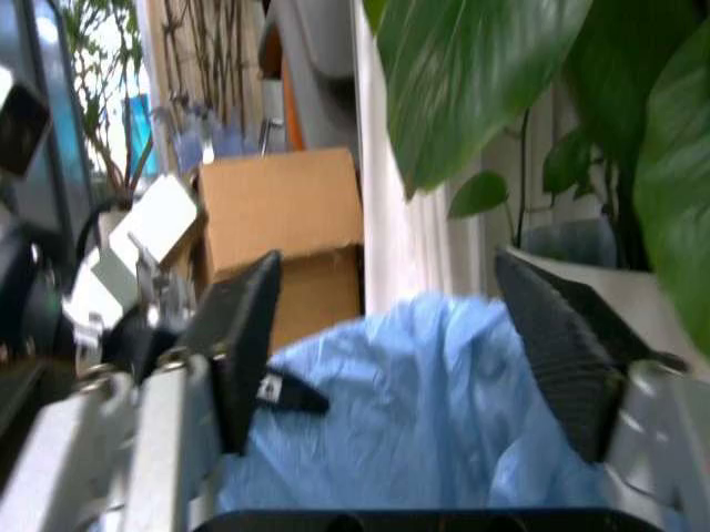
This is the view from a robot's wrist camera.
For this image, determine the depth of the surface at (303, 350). 24.4 cm from the camera.
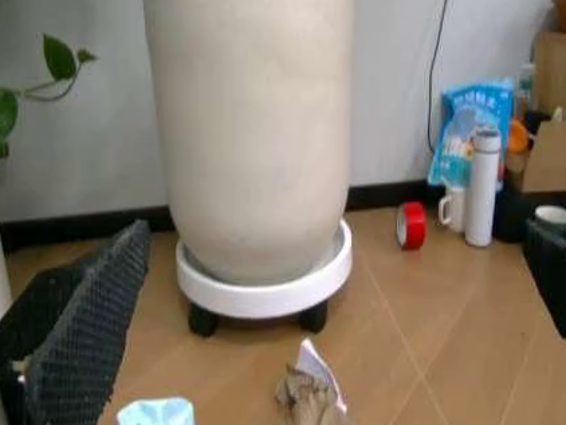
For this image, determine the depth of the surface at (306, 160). 78.4 cm from the camera.
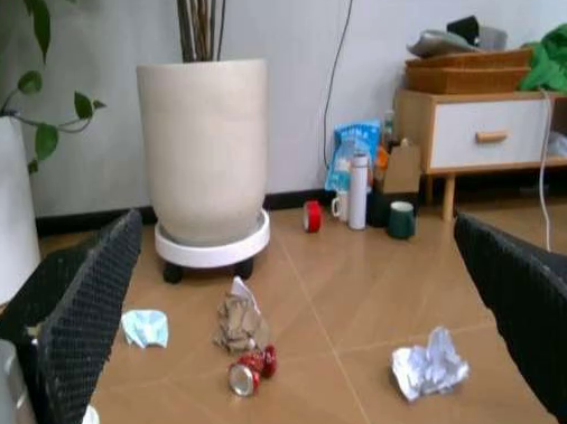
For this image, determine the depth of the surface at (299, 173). 168.5 cm from the camera.
